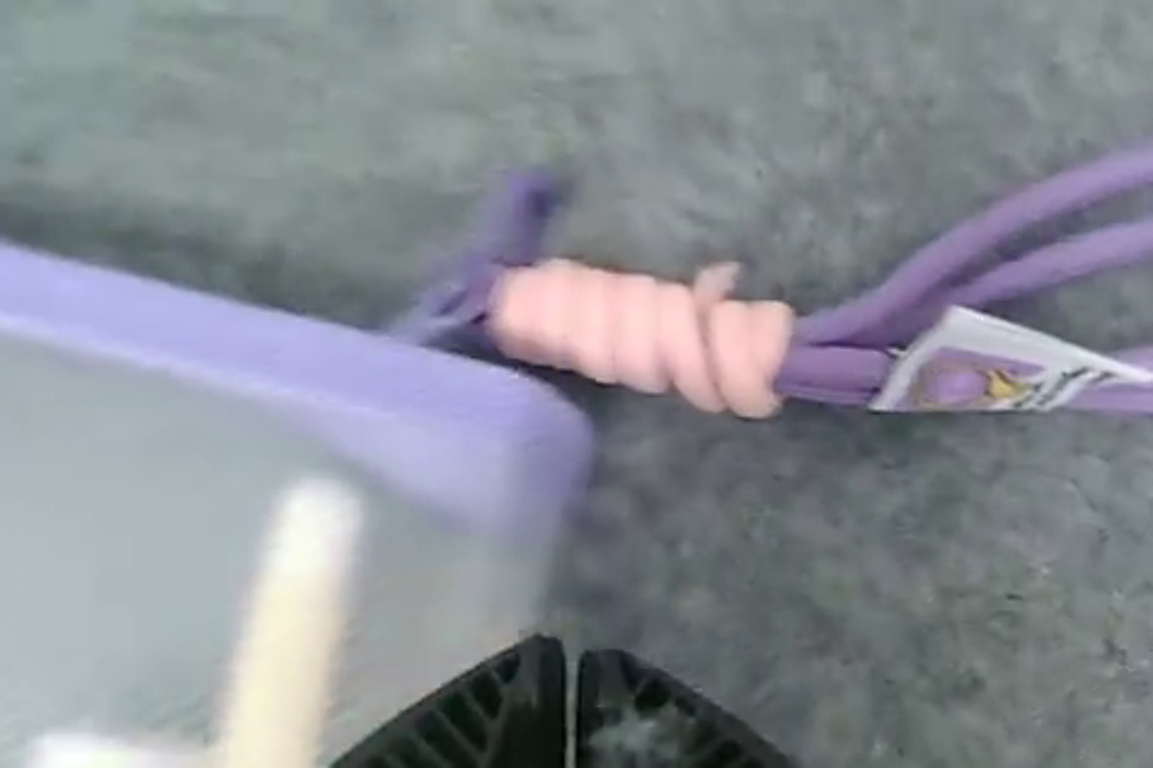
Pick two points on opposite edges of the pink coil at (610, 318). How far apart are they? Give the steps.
Actual size ≈ 4.4 cm
Edge pixels: (491, 297), (785, 349)
Size in pixels = √((785 − 491)² + (349 − 297)²) = 299 px
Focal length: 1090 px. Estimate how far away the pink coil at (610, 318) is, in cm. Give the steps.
Depth = focal length × actual size ÷ size in pixels = 1090 × 4.4 ÷ 299 = 16.0 cm
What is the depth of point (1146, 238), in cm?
17.9
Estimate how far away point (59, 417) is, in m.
0.16
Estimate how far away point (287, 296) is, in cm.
16.7
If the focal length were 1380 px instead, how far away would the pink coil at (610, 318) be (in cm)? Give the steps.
Depth = focal length × actual size ÷ size in pixels = 1380 × 4.4 ÷ 299 = 20.3 cm
